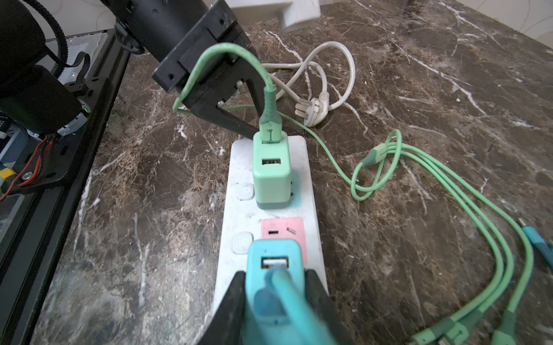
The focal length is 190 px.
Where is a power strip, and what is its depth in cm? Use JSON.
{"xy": [239, 167], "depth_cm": 18.5}
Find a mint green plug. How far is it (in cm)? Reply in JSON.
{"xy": [271, 176], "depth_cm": 12.7}
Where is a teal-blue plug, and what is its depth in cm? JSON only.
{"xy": [274, 256], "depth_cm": 8.6}
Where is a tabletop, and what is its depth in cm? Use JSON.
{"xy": [419, 89], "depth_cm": 27.6}
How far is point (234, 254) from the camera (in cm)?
14.4
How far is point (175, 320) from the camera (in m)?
0.151
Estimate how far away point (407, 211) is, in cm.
18.5
